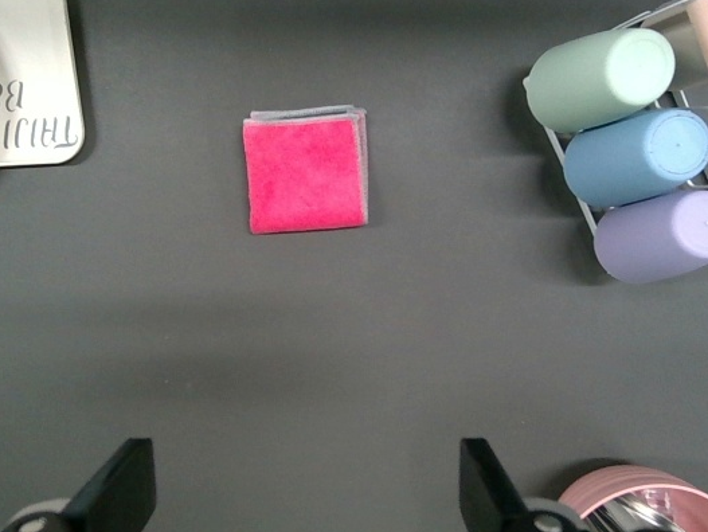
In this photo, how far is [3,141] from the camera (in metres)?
0.524

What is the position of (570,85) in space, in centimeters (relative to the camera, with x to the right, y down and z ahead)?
(17.0, -14.2, 41.7)

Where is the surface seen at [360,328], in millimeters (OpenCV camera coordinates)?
(7, 68, 567)

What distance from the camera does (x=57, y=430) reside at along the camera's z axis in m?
0.585

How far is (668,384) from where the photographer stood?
0.583 metres

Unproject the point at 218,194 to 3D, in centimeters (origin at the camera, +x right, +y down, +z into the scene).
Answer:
(-14.2, -7.5, 53.8)

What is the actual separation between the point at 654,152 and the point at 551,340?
0.246 metres

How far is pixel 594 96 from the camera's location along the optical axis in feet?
1.311

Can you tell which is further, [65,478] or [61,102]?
[65,478]

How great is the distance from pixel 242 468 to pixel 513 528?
54.6 cm

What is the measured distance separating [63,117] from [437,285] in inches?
16.73

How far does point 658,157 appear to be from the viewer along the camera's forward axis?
1.279 ft

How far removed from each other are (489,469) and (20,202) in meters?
0.577

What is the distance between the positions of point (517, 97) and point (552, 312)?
22.7 centimetres

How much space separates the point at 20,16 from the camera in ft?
1.653

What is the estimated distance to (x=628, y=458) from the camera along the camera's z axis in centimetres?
59.8

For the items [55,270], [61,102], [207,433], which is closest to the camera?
[61,102]

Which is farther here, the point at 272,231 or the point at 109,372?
the point at 109,372

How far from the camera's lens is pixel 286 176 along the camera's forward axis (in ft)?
1.694

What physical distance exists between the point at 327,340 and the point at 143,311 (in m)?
0.205

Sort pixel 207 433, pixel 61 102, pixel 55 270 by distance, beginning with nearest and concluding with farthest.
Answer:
1. pixel 61 102
2. pixel 55 270
3. pixel 207 433

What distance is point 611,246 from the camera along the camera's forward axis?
0.474 metres
